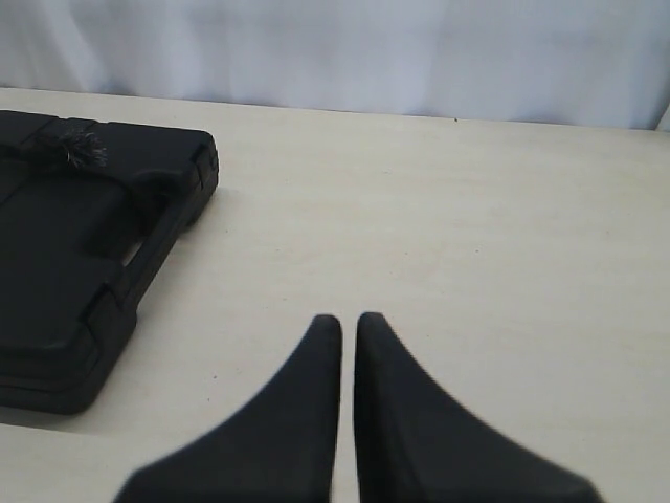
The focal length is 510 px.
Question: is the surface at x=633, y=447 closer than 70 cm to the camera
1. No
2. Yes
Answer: 2

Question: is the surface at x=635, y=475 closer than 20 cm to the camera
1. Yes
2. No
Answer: 2

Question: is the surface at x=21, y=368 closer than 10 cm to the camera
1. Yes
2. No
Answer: 2

